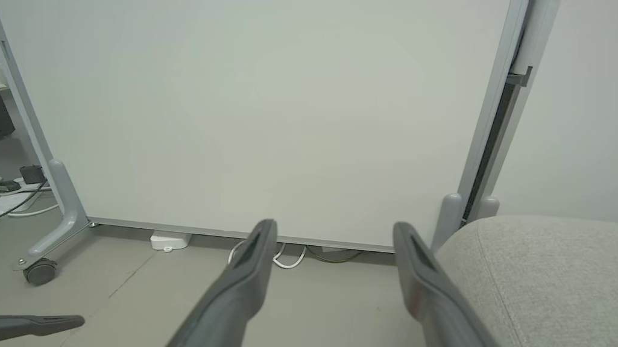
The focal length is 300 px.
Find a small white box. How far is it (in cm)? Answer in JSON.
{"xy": [167, 241], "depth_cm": 79.4}
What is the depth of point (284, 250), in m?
0.821
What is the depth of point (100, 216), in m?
0.776
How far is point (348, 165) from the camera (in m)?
0.632
